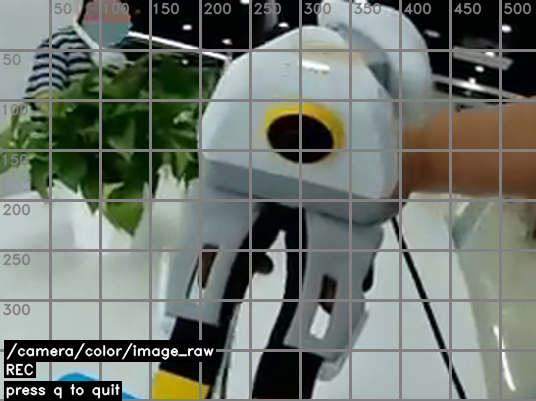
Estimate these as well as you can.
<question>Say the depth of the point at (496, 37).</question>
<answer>4.650m</answer>
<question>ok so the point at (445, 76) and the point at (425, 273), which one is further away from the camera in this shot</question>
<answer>the point at (445, 76)</answer>
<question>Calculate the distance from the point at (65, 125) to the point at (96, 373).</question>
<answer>0.393m</answer>
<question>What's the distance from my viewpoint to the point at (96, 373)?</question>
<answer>0.363m</answer>
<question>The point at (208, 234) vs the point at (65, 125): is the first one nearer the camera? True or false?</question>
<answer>true</answer>
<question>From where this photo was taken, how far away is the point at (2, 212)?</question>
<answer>0.922m</answer>
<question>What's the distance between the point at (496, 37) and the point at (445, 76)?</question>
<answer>1.135m</answer>
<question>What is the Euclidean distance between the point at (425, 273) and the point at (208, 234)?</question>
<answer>0.731m</answer>
